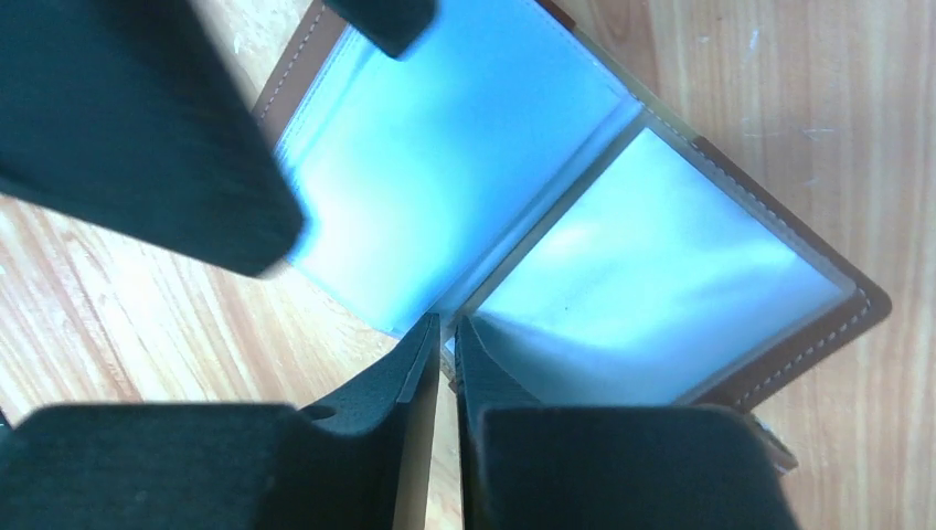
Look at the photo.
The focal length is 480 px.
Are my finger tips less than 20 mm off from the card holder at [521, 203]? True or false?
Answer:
False.
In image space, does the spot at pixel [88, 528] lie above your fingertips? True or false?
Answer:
False.
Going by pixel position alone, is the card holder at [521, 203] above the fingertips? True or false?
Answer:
True.
